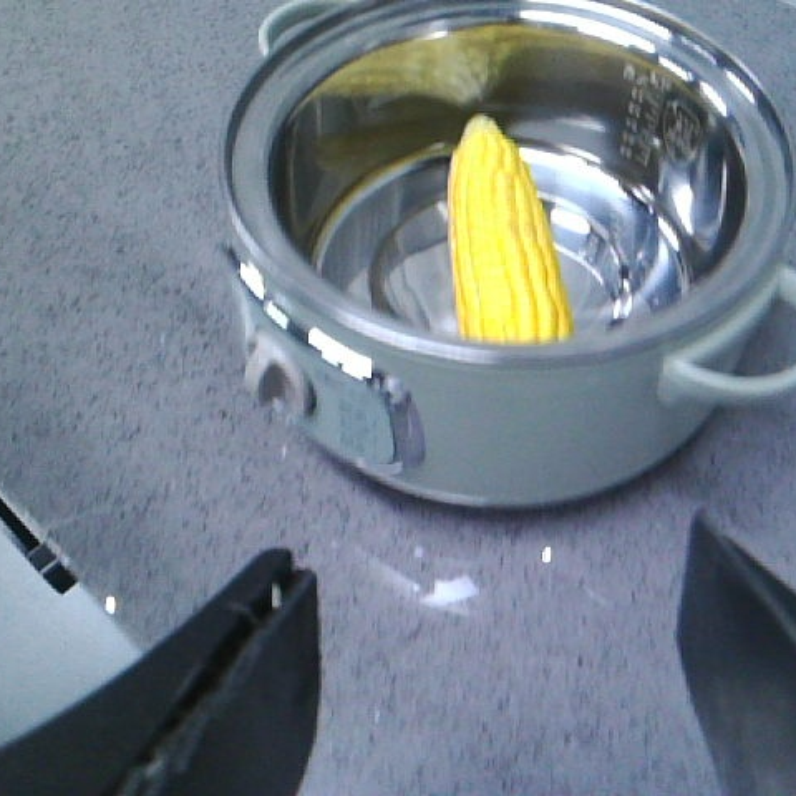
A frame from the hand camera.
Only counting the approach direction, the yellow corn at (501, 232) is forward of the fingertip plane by 27 cm.
